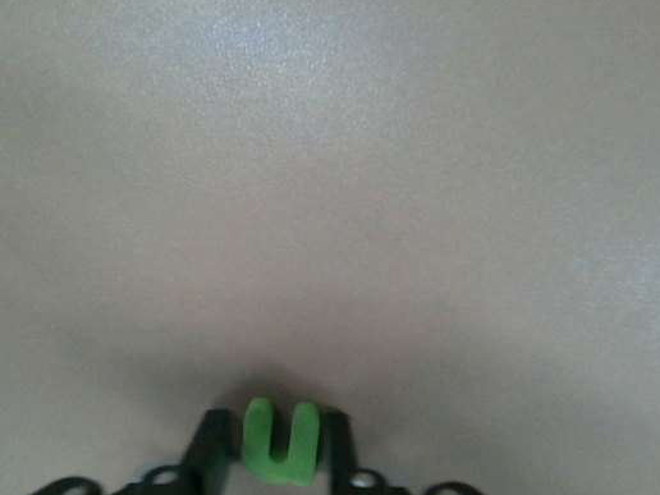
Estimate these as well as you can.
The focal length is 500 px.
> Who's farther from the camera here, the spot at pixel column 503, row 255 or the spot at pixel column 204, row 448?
The spot at pixel column 503, row 255 is farther.
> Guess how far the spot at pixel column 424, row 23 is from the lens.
It's roughly 14.9 centimetres from the lens.
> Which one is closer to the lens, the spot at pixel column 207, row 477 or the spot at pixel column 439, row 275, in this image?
The spot at pixel column 207, row 477, by the look of it.
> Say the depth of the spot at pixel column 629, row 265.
I'd estimate 15.4 centimetres.
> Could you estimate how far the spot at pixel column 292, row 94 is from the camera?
Roughly 15.0 centimetres.
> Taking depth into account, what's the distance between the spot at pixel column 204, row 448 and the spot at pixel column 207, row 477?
~0.8 centimetres
